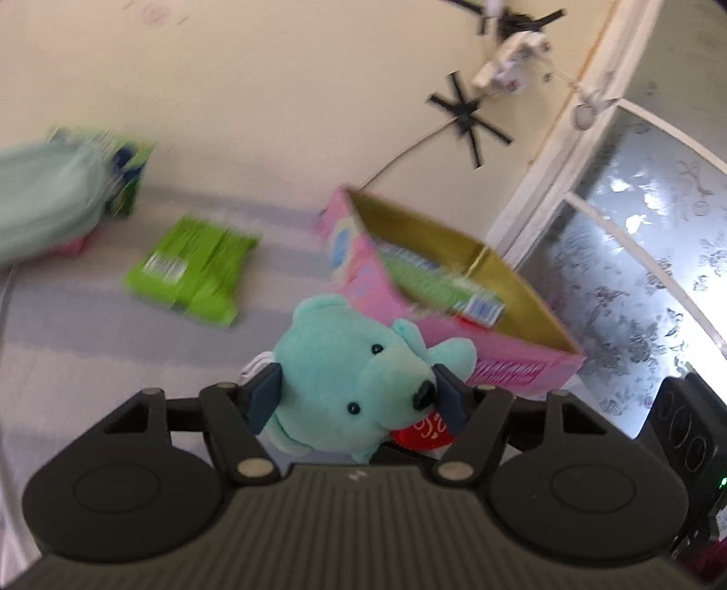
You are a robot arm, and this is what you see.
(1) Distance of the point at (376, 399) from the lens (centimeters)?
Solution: 11.8 centimeters
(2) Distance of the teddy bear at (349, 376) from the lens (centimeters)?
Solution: 12.3 centimeters
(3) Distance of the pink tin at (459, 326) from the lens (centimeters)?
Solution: 26.2 centimeters
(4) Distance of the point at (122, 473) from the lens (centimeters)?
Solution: 5.0 centimeters
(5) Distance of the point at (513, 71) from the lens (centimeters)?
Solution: 41.0 centimeters
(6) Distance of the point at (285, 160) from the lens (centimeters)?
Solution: 45.4 centimeters
